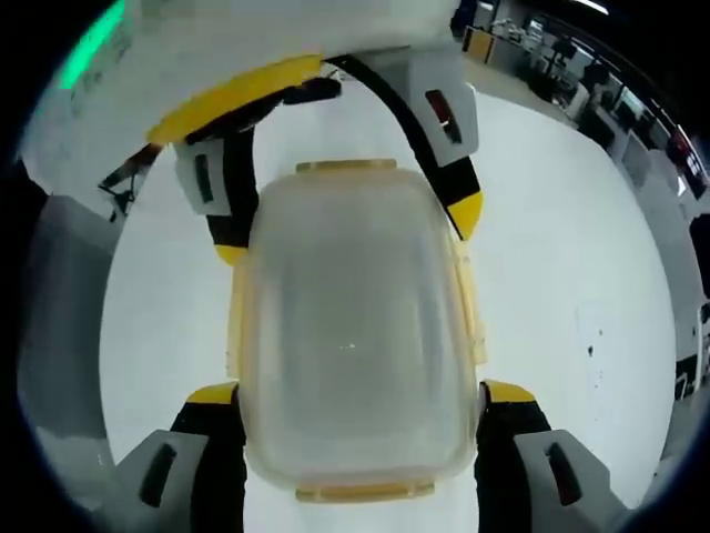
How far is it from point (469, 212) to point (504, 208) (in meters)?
0.15

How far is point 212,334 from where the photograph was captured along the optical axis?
0.16 m

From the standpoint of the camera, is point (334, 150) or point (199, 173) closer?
point (199, 173)

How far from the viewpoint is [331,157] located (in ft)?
0.77

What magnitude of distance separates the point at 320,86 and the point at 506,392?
1.379ft

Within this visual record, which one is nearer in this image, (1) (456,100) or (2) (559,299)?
(1) (456,100)

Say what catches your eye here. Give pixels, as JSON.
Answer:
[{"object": "container", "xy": [353, 333]}]

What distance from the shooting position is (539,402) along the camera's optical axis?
0.455ft

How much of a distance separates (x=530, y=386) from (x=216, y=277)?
0.963ft

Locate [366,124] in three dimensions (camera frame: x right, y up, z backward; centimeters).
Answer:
(1.1, 19.2, -26.1)

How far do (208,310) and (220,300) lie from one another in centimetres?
1.5

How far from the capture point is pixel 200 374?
0.15m

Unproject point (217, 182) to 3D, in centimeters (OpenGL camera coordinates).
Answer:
(-6.1, 4.0, -8.4)

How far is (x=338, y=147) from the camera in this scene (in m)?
0.24

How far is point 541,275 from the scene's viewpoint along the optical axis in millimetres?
183

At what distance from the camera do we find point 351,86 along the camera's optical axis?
12.43 inches

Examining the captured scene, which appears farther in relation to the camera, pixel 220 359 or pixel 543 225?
pixel 543 225

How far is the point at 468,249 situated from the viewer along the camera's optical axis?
0.630 ft
